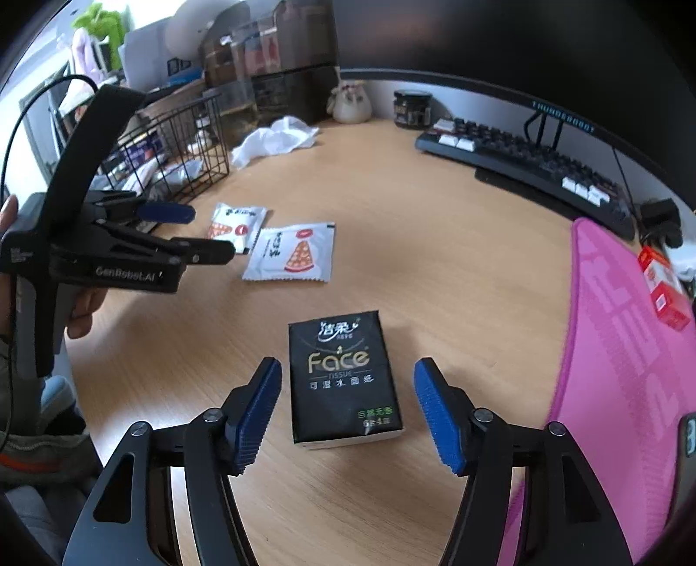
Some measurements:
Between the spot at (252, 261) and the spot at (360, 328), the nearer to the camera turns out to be the spot at (360, 328).
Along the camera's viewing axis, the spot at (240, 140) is 36.9 centimeters out.
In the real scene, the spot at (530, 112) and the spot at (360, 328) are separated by 41.3 centimeters, point to point.
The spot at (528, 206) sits 22.2 centimeters from the camera.
